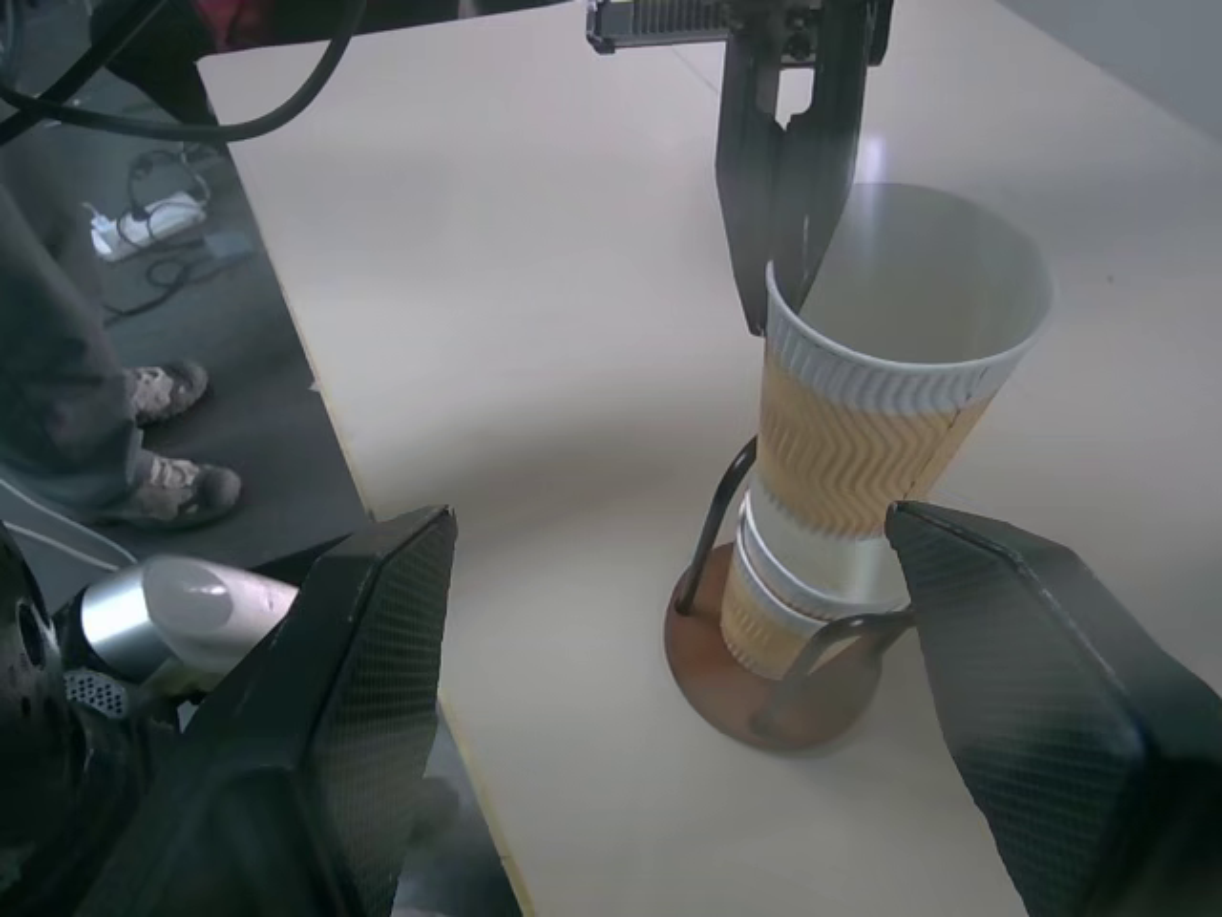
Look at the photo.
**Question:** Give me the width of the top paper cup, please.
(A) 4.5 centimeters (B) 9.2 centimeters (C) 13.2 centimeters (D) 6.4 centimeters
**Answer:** (D) 6.4 centimeters

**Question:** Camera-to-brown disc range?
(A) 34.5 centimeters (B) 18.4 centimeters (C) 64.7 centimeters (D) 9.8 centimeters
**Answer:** (A) 34.5 centimeters

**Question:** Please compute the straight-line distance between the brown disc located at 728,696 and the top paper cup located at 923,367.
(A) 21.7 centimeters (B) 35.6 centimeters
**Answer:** (A) 21.7 centimeters

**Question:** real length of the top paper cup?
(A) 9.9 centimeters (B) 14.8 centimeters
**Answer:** (A) 9.9 centimeters

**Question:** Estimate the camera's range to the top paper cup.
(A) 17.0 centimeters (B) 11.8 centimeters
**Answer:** (A) 17.0 centimeters

